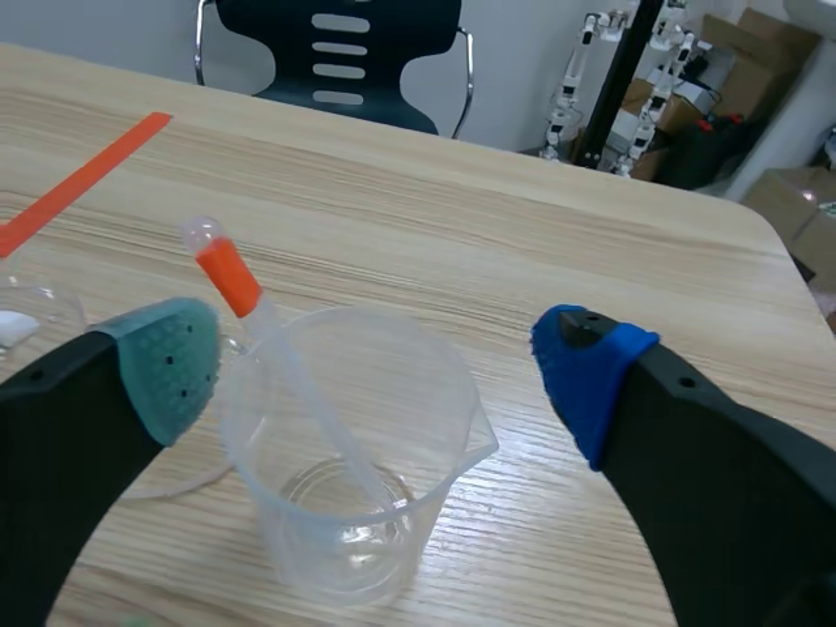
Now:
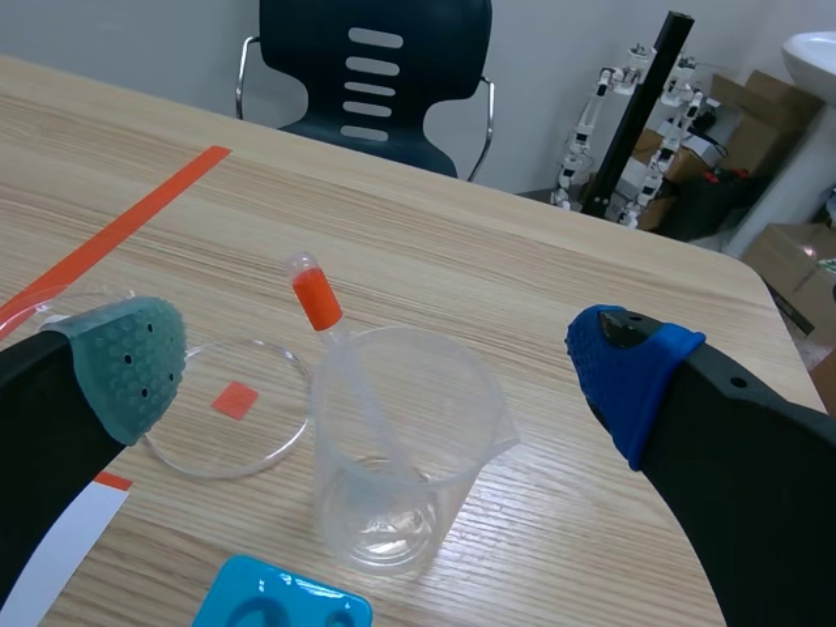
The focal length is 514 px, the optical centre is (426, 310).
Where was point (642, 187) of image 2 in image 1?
[633, 139]
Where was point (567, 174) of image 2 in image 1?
[555, 130]
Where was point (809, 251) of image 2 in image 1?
[808, 196]
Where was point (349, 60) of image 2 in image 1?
[315, 18]
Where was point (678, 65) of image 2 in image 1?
[667, 5]
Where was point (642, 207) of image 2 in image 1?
[634, 160]
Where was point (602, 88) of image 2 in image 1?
[588, 35]
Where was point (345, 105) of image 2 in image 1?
[315, 68]
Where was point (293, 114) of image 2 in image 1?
[261, 81]
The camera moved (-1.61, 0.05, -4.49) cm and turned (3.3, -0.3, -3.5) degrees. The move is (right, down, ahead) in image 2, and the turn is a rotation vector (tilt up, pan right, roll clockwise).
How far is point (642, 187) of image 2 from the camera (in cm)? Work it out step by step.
In image 1: (633, 139)
Lens distortion: small
With the camera's turn undone = (633, 139) rotated by (-3.3, 0.3, 3.5) degrees = (642, 184)
Disparity in y = 184 - 187 = -3 px, too small to triangulate
Depth ~ 177.6 cm
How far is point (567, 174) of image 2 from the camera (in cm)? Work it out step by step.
In image 1: (555, 130)
Lens distortion: small
With the camera's turn undone = (555, 130) rotated by (-3.3, 0.3, 3.5) degrees = (565, 170)
Disparity in y = 170 - 174 = -4 px, too small to triangulate
Depth ~ 177.1 cm
